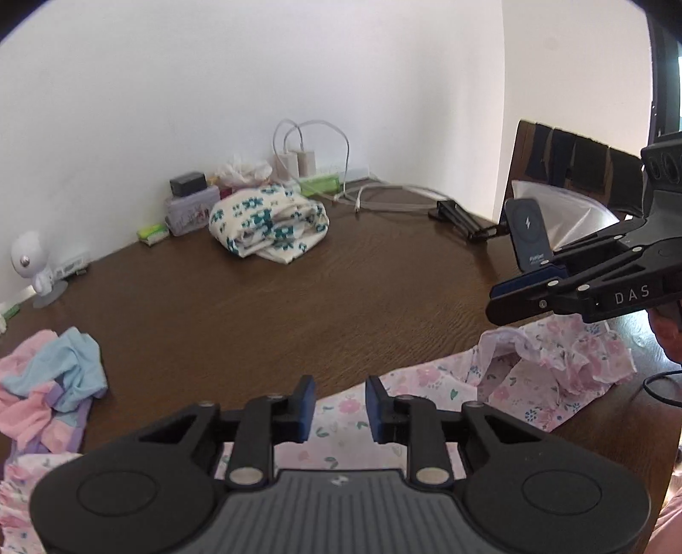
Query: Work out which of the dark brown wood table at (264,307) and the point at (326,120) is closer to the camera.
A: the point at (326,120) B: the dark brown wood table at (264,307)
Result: B
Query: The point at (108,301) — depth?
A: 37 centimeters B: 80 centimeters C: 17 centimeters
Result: A
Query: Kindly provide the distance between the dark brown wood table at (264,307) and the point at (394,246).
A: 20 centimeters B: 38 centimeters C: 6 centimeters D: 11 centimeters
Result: A
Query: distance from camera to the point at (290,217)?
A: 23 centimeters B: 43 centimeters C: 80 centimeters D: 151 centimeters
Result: B
